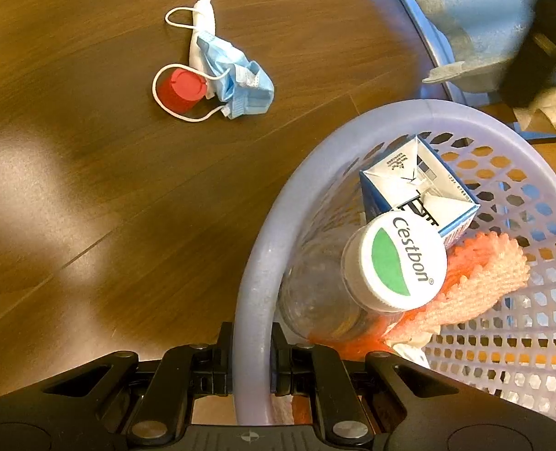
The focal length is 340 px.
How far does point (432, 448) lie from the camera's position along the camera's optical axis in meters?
0.046

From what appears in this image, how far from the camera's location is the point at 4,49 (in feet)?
0.580

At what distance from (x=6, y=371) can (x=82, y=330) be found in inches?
2.84

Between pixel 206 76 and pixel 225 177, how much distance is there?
0.303 ft

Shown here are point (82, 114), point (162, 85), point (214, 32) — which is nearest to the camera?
point (82, 114)

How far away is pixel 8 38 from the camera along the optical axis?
0.178m

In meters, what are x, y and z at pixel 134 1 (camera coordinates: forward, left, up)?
(0.248, 0.127, 0.220)

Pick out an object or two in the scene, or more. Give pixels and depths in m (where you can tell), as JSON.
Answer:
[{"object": "red cap", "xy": [182, 88], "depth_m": 0.251}, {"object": "orange glove", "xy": [479, 280]}, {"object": "blue face mask", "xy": [236, 79], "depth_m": 0.259}, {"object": "blue-and-white carton", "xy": [415, 188]}, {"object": "toothbrush", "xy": [203, 7], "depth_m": 0.277}, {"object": "lilac mesh basket", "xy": [260, 253]}]

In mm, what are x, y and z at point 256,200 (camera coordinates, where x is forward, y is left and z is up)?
(316, 20, 23)

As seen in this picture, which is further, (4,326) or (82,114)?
(82,114)

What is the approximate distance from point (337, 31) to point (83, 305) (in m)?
0.465

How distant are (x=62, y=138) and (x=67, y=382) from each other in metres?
0.217

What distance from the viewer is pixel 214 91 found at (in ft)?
0.906

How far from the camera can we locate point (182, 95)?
251mm

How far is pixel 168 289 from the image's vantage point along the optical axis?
25.8 centimetres

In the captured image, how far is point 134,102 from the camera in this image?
249 millimetres

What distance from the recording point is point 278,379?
0.293 feet

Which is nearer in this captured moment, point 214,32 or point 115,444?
point 115,444
